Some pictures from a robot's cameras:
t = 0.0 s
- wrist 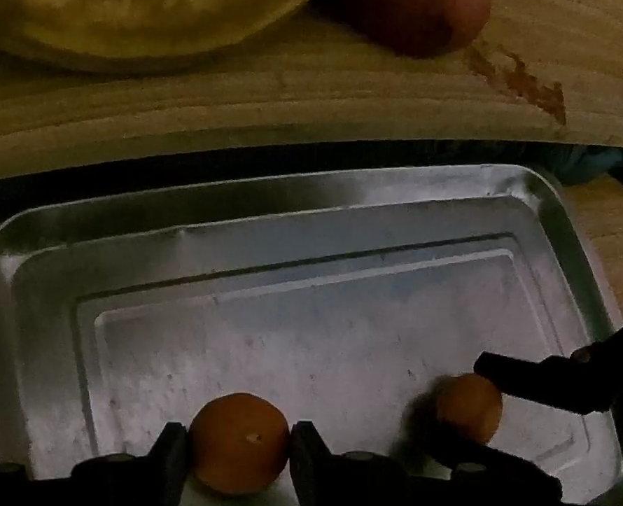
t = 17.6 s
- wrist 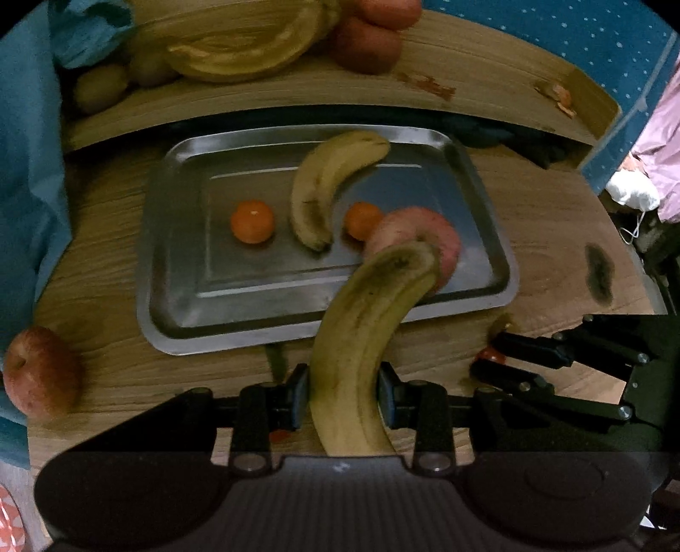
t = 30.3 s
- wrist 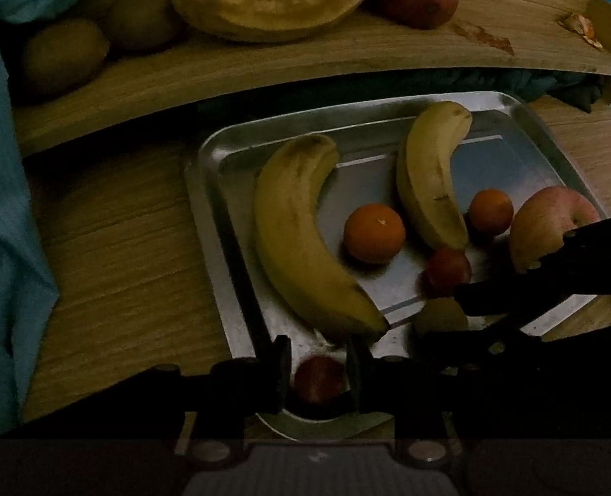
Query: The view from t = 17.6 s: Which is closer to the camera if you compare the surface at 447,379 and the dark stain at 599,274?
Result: Going with the surface at 447,379.
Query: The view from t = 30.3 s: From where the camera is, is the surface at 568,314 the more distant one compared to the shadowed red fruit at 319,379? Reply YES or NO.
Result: YES.
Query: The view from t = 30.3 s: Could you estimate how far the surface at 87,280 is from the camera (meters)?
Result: Maybe 0.192 m.
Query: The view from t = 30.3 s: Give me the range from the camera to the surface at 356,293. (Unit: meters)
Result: Looks like 0.166 m.
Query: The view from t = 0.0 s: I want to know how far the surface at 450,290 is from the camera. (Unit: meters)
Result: It's about 0.235 m away.
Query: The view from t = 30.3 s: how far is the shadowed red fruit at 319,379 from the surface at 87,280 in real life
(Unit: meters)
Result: Straight line: 0.148 m.
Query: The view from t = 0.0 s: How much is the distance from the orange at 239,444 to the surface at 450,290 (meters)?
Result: Somewhere around 0.128 m.
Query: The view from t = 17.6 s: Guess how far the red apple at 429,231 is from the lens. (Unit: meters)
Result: 0.195 m.
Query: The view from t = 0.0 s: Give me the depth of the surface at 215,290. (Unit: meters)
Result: That's 0.200 m.
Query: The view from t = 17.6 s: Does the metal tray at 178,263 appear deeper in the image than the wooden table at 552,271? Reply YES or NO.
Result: NO.
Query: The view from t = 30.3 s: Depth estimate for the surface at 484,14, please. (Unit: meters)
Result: The depth is 0.292 m.
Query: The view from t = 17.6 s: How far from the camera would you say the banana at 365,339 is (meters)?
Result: Roughly 0.133 m.
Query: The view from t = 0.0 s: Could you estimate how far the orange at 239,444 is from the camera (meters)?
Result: I'd say 0.150 m.
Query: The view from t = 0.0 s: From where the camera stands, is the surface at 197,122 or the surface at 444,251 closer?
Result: The surface at 197,122 is closer to the camera.
